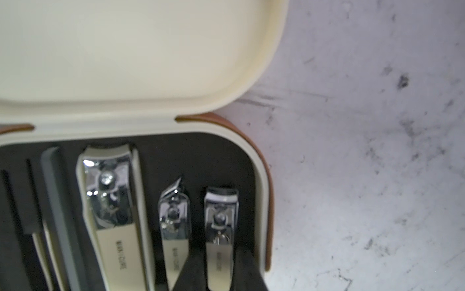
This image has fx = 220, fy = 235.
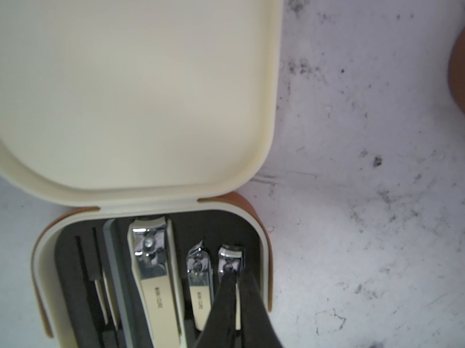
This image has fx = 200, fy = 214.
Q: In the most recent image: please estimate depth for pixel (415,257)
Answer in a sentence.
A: Pixel (415,257) sits about 0.133 metres away.
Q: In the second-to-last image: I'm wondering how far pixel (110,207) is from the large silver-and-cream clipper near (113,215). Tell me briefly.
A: Around 0.003 metres.
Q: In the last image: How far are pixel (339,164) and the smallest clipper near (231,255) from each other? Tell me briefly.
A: About 0.077 metres.
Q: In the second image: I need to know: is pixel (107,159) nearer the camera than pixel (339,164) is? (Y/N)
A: Y
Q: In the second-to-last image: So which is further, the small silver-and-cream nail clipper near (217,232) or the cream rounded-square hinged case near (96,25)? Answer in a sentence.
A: I'd go with the small silver-and-cream nail clipper.
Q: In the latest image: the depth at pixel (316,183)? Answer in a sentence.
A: It's roughly 0.113 metres from the lens.
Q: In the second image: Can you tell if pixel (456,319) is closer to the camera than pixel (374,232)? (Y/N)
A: N
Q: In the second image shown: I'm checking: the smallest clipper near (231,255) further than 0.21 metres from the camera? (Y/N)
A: N
